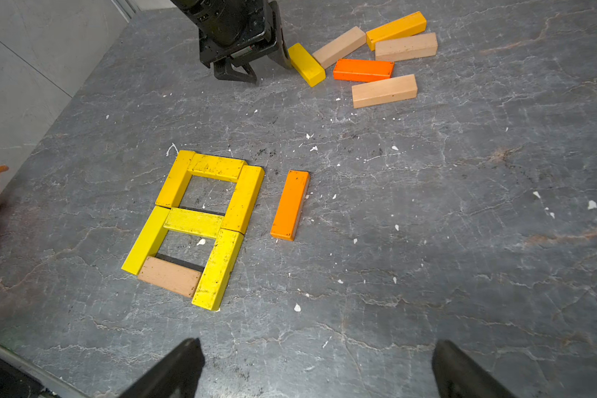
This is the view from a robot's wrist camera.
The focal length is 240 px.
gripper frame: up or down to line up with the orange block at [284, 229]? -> down
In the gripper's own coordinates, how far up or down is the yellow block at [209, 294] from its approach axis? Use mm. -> down: 119 mm
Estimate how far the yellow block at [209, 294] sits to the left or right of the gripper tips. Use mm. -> left: 132 mm
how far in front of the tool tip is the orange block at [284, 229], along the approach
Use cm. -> 19.4 cm
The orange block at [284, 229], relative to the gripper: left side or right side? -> left
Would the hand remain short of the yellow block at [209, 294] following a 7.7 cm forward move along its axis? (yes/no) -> yes
